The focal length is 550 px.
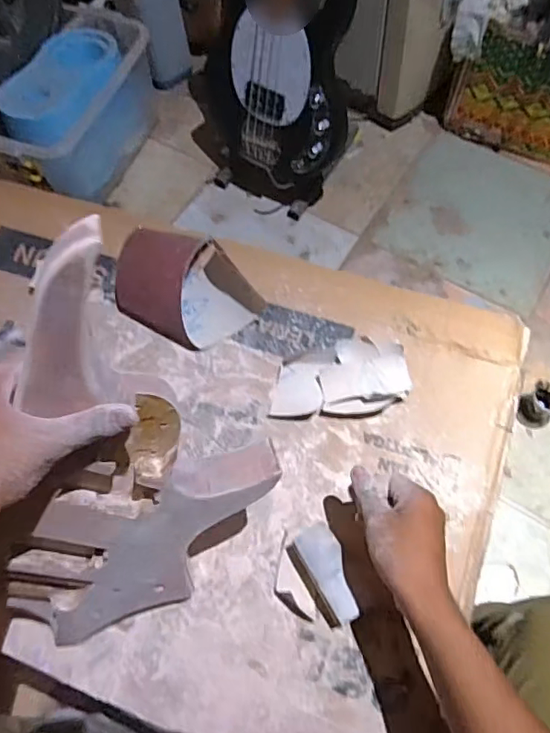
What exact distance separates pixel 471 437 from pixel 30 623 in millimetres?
510

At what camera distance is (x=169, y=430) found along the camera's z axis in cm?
42.6

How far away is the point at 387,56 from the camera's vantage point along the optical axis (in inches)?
46.70

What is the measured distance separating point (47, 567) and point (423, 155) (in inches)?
47.63

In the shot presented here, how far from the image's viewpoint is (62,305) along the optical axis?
31.3 centimetres

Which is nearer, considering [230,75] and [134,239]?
[134,239]

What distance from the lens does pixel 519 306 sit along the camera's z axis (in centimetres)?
117.4

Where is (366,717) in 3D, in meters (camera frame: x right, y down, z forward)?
(0.086, 0.330, 0.521)

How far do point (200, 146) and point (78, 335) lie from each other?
1148 millimetres

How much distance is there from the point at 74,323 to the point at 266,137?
0.943 metres

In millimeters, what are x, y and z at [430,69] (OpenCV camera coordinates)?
(350, -667, 1244)

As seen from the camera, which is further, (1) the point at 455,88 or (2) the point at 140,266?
(1) the point at 455,88

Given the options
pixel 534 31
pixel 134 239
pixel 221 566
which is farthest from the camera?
pixel 534 31

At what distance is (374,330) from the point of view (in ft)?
2.142

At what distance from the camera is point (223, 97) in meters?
1.163

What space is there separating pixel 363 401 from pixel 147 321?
0.277m

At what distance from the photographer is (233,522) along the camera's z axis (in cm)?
60.7

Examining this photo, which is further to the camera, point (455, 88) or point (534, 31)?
point (455, 88)

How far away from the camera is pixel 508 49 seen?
111.1 cm

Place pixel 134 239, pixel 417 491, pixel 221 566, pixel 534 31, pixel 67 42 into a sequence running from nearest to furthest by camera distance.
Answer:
pixel 417 491 → pixel 221 566 → pixel 134 239 → pixel 534 31 → pixel 67 42

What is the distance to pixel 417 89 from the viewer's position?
1.287 meters

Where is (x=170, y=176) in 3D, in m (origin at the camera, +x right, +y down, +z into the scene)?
(-0.250, -0.455, 1.327)

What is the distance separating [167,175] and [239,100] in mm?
289
